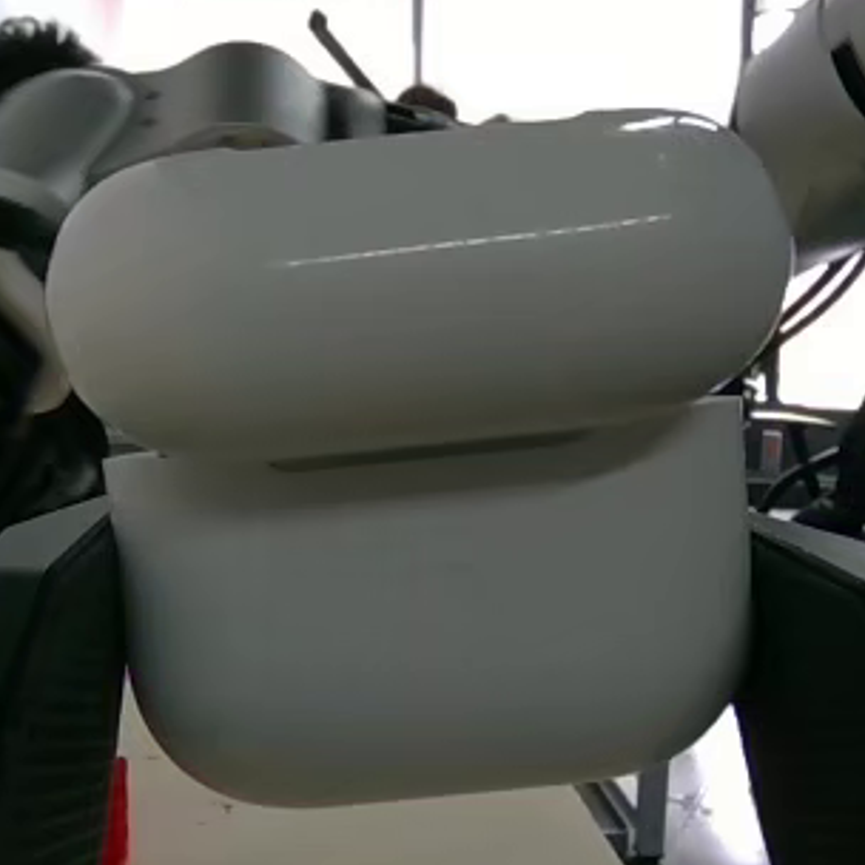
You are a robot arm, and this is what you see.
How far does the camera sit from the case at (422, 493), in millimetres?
approx. 85 millimetres
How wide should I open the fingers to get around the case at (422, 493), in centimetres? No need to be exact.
approx. 3 centimetres
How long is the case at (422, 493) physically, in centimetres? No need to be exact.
approx. 5 centimetres
